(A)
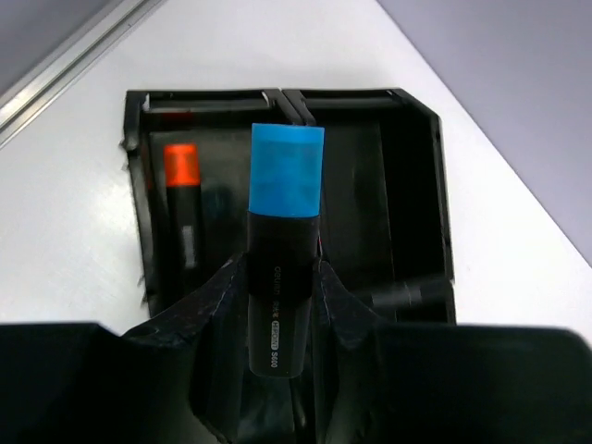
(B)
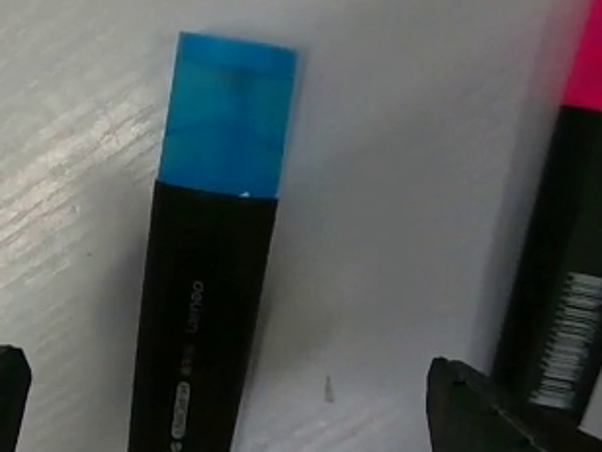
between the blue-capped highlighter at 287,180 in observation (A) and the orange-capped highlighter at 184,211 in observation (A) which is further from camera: the orange-capped highlighter
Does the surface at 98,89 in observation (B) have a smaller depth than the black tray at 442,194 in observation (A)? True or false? true
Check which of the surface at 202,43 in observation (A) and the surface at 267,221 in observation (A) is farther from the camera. the surface at 202,43 in observation (A)
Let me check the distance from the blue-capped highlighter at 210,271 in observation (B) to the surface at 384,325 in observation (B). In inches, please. approx. 1.8 in
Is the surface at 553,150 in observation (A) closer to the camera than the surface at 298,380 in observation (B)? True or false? false
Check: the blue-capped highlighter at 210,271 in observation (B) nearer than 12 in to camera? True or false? true
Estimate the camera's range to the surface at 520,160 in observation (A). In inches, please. approx. 16.3 in
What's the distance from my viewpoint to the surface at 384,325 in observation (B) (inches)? approx. 7.3 in
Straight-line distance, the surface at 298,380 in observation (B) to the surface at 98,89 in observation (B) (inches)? approx. 3.3 in
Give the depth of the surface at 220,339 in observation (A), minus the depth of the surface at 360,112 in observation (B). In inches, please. -3.7 in
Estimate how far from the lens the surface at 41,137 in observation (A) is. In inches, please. approx. 10.9 in
